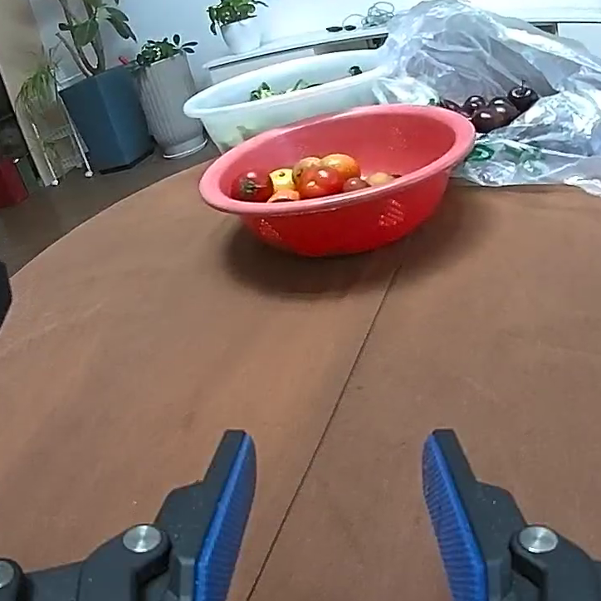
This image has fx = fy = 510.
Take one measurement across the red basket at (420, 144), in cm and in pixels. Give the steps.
Actual span ≈ 14.7 cm
Opposite edges: (220, 210), (464, 156)
Apparent span = √((464 - 220)² + (210 - 156)²) = 250 px
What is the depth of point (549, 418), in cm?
19.5
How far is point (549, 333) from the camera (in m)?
0.236
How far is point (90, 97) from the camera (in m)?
2.191
